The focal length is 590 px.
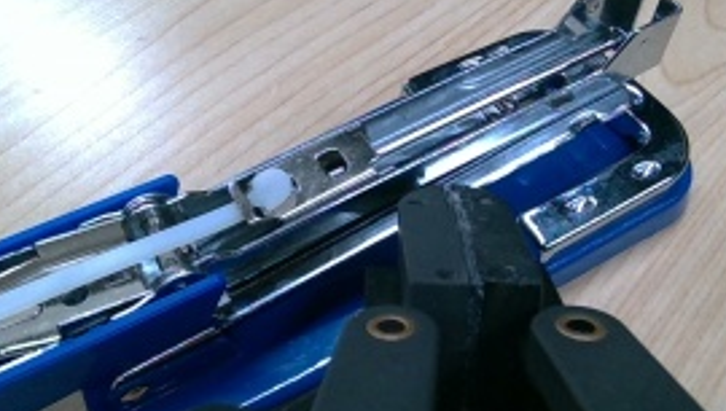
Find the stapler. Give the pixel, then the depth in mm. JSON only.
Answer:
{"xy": [358, 205], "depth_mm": 104}

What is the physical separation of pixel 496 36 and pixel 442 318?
11.9 cm

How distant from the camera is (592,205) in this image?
0.373 ft

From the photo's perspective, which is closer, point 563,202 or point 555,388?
point 555,388

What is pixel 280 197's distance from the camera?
98mm

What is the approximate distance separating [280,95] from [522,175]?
2.94 inches

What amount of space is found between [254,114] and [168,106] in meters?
0.024

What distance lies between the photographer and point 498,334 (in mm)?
75

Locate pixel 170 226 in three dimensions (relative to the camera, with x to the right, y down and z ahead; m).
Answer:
(-0.031, 0.004, 0.097)

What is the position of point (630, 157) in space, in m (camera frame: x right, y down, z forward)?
(0.056, -0.010, 0.120)

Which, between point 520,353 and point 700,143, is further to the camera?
point 700,143

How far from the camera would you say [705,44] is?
163mm

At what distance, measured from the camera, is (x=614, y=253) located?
122 millimetres

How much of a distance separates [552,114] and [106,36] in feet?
0.443

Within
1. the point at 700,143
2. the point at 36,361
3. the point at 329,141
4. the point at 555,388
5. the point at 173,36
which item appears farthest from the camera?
the point at 173,36

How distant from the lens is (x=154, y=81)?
6.58 inches

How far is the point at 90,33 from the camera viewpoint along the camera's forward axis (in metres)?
0.182

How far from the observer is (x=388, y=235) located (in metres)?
0.100
